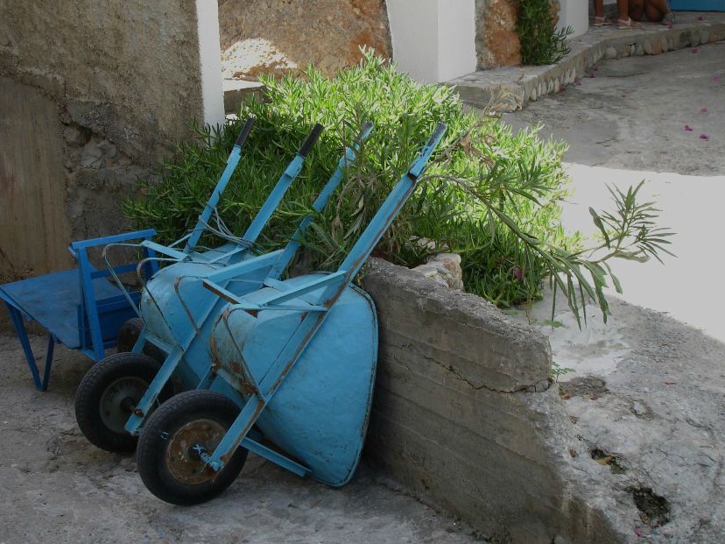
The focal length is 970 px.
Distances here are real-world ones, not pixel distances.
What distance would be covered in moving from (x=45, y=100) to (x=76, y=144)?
1.22ft

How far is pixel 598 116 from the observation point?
7000 millimetres

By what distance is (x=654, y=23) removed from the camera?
31.6 feet

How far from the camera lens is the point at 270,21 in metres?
6.85

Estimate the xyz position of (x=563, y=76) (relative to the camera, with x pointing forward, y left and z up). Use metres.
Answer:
(7.80, -1.60, 1.56)

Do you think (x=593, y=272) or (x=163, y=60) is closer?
(x=593, y=272)

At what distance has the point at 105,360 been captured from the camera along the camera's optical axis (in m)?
4.18

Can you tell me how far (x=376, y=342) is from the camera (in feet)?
12.2

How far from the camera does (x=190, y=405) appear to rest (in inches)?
140

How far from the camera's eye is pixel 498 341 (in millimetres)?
3237

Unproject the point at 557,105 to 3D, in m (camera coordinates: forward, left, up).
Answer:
(7.25, -1.45, 1.24)

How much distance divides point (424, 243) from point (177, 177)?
159cm

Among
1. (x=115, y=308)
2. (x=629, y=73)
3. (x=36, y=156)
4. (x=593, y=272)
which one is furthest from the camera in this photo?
(x=629, y=73)

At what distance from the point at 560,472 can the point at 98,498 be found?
74.7 inches

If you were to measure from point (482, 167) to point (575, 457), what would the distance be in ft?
5.53

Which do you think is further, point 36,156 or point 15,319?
point 36,156

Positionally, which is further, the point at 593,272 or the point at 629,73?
the point at 629,73

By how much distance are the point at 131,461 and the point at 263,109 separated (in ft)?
6.97

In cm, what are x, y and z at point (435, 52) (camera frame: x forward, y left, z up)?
(684, -51, 155)

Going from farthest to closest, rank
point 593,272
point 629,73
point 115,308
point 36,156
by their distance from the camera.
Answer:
point 629,73 → point 36,156 → point 115,308 → point 593,272

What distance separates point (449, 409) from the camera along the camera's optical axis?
351cm

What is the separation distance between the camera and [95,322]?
4648 mm

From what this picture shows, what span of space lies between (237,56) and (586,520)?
4.79 metres
